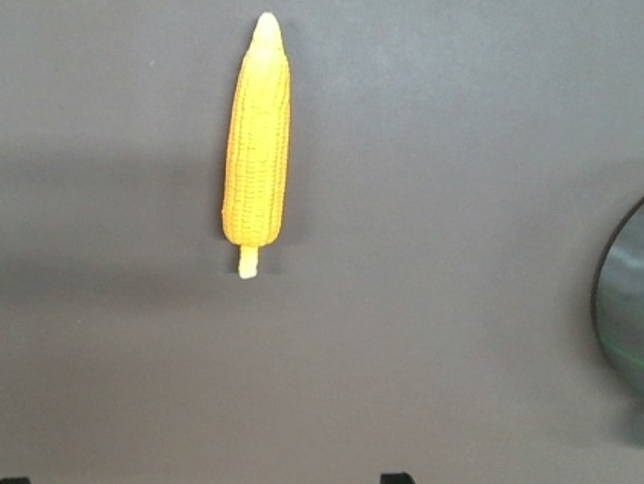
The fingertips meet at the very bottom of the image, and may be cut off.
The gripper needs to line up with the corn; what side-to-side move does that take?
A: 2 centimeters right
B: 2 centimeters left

A

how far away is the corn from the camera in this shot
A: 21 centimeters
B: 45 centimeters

B

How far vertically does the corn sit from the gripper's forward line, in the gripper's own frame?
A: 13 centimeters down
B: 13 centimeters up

B

